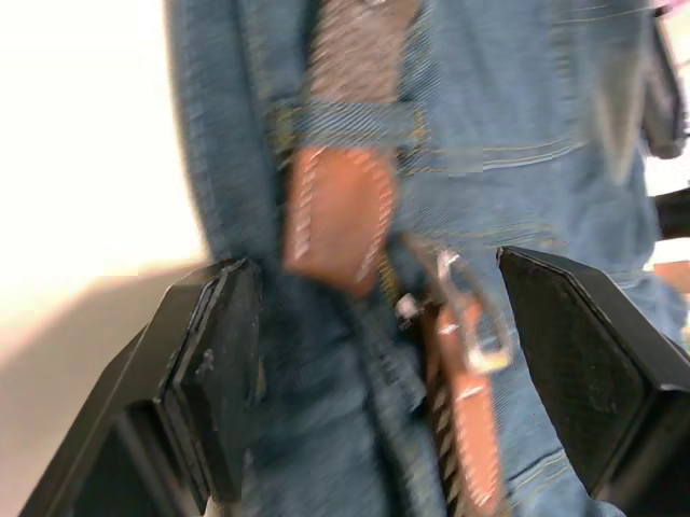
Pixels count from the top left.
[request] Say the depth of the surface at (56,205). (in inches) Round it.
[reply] Around 3 in.
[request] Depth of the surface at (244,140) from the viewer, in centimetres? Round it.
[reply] Around 11 cm.
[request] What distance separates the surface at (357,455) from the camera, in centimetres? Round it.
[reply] Around 10 cm.
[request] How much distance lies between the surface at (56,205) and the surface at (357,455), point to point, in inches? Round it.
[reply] Around 3 in.
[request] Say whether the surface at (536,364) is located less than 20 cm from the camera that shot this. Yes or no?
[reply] Yes.
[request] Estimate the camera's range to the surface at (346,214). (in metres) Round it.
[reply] Around 0.11 m.
